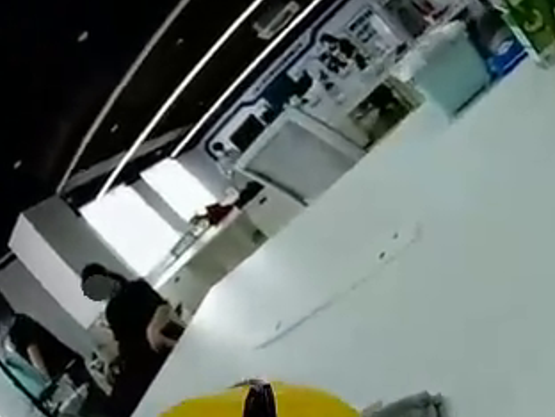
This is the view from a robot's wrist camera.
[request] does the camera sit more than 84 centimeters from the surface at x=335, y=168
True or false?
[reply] True
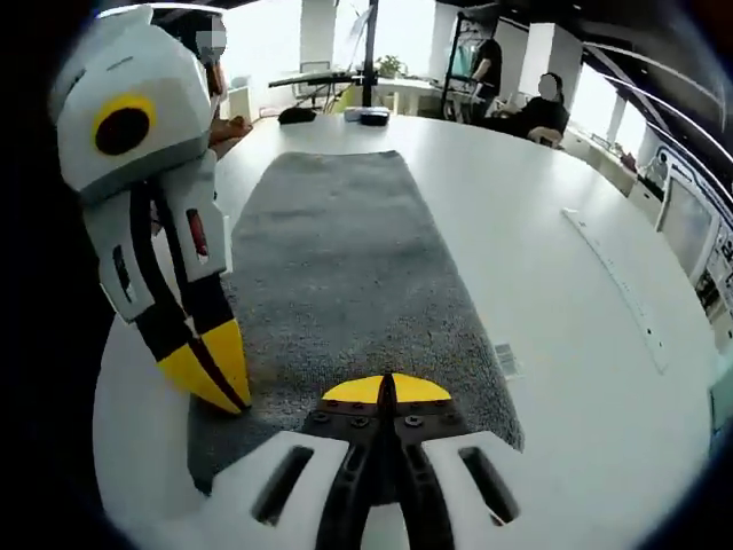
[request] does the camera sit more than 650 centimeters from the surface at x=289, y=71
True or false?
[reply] False
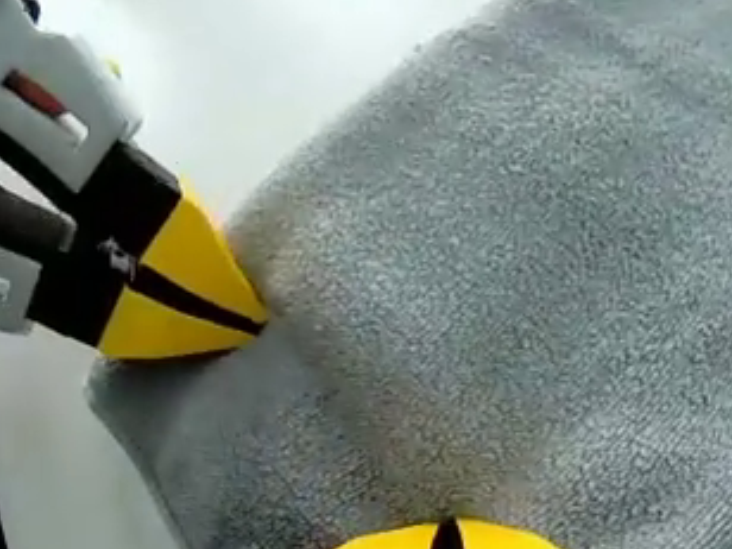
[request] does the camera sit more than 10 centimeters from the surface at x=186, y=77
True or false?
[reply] True
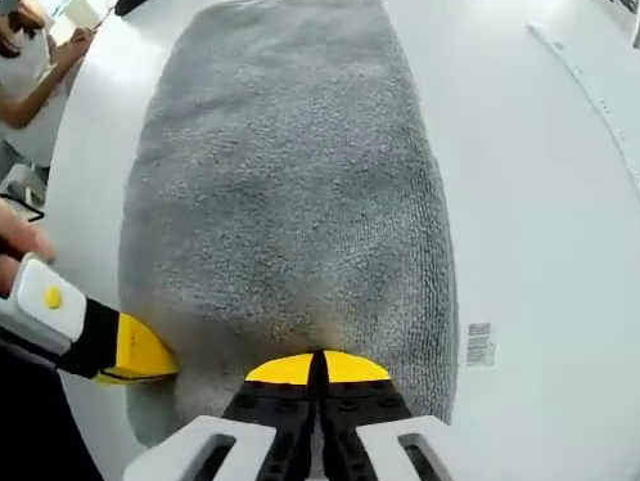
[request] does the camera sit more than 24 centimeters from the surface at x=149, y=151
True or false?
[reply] False
